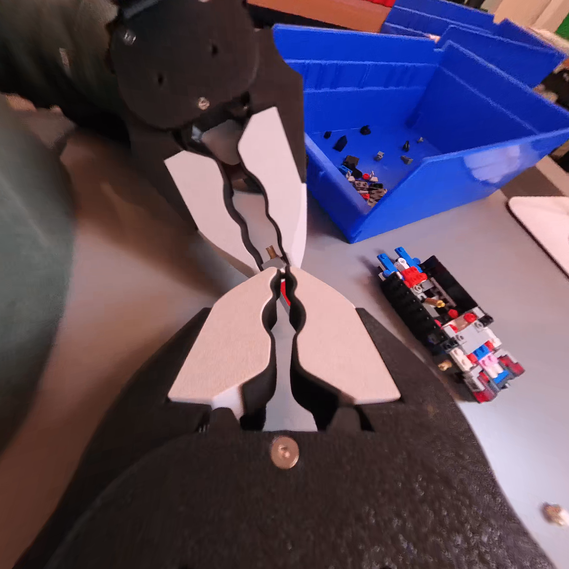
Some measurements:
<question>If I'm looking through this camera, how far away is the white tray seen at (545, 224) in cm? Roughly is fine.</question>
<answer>32 cm</answer>
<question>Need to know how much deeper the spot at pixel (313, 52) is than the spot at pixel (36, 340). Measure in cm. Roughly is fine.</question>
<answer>12 cm</answer>
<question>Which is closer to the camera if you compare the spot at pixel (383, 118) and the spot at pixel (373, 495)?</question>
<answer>The spot at pixel (373, 495)</answer>
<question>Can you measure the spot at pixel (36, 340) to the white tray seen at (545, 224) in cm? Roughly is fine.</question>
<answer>55 cm</answer>
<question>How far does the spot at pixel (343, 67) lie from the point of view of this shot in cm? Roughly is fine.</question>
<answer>29 cm</answer>
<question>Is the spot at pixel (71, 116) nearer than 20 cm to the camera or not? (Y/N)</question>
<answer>N</answer>
